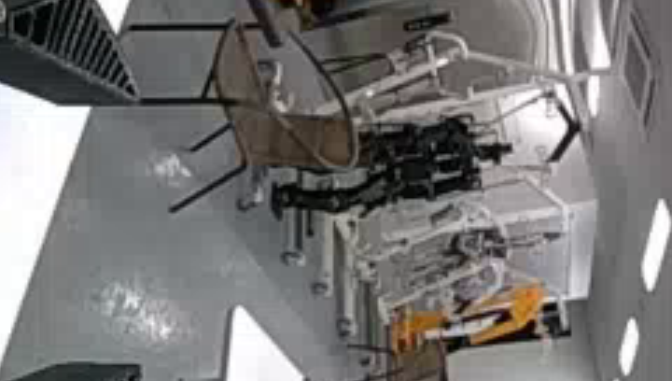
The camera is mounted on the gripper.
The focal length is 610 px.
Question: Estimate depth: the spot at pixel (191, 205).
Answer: 261 centimeters.

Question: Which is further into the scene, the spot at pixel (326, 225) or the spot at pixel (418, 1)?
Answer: The spot at pixel (418, 1).

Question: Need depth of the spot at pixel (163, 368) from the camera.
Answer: 216 centimeters.

